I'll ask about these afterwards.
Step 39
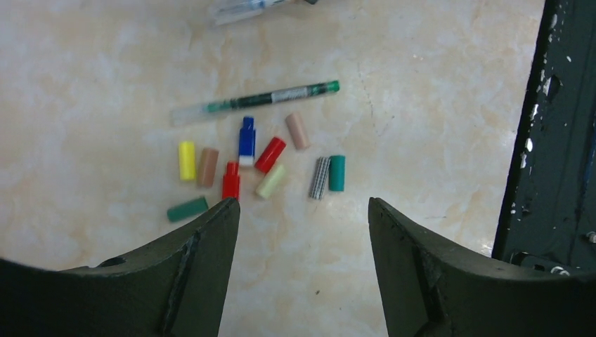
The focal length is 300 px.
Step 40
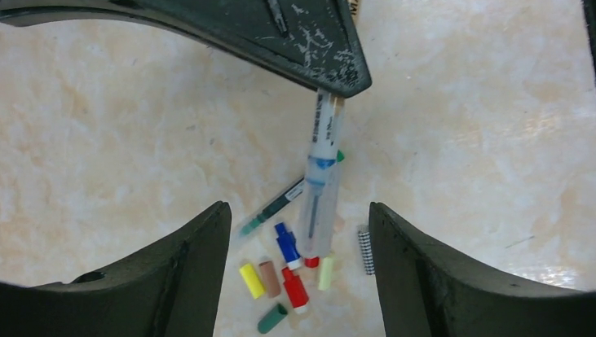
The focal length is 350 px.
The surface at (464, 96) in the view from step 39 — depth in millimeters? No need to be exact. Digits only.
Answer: 277
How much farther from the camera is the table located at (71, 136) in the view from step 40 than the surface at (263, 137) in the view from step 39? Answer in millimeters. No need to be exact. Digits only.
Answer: 124
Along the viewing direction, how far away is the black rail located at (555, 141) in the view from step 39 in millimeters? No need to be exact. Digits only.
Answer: 280
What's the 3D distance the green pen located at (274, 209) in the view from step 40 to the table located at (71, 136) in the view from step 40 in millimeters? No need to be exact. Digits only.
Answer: 250
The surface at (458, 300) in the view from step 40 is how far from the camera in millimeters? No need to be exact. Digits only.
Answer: 66
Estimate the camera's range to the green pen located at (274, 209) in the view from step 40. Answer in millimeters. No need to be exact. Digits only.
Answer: 302
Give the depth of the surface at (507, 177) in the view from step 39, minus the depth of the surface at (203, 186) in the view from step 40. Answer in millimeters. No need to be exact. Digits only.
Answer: -55
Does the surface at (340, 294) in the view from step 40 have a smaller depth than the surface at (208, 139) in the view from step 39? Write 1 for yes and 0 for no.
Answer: 0
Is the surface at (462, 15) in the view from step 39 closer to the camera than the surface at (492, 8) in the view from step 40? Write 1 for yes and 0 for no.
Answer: 0
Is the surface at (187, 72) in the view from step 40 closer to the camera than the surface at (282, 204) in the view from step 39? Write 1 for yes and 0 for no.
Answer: 0
